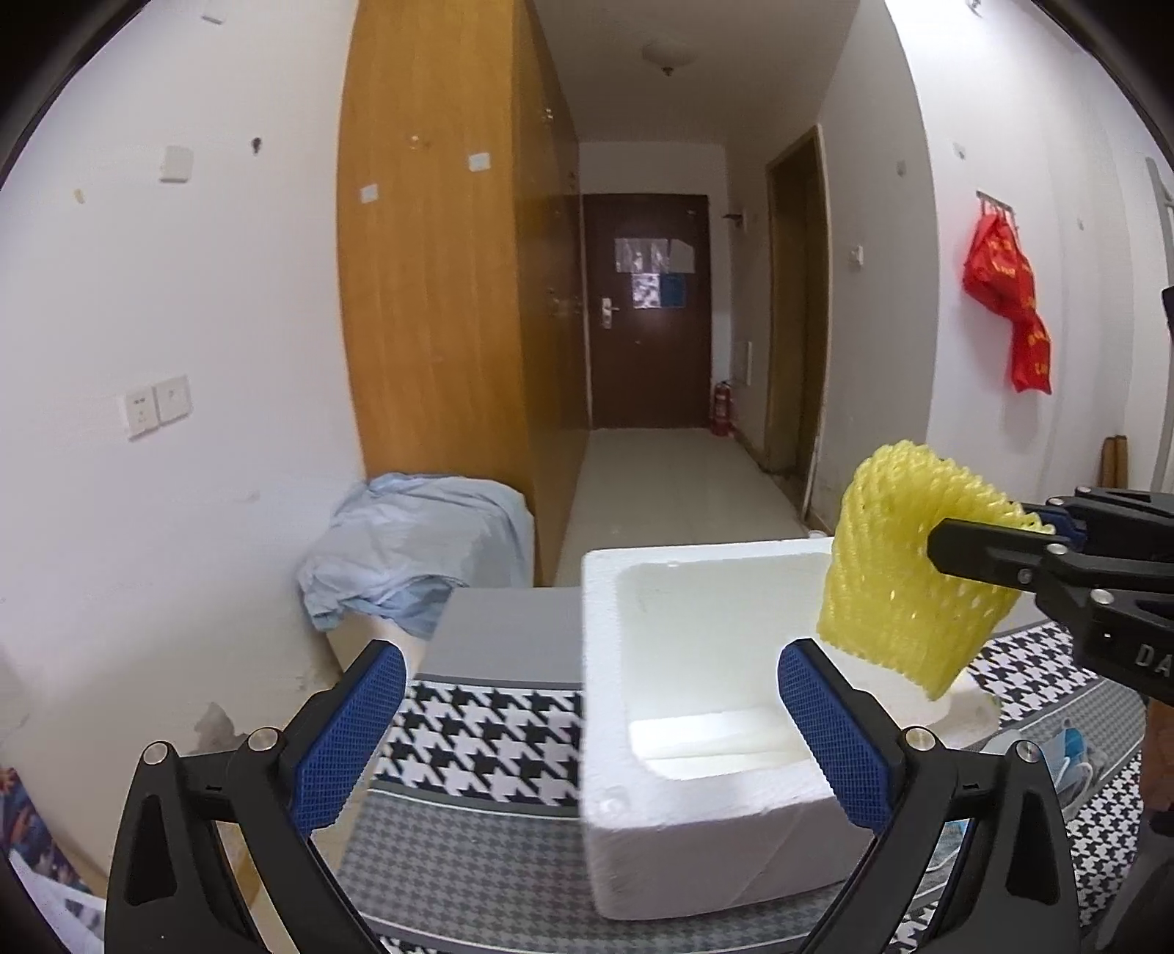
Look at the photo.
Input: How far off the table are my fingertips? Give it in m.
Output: 0.212 meters.
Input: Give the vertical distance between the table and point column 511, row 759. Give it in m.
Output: 0.000 meters.
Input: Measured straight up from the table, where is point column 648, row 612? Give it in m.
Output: 0.129 meters.
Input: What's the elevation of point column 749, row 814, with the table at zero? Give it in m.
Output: 0.162 meters.
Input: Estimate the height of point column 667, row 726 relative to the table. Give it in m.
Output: 0.028 meters.
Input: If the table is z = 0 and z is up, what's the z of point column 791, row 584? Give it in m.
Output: 0.143 meters.
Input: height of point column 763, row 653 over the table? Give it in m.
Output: 0.088 meters.
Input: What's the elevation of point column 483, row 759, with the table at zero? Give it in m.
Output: 0.000 meters.
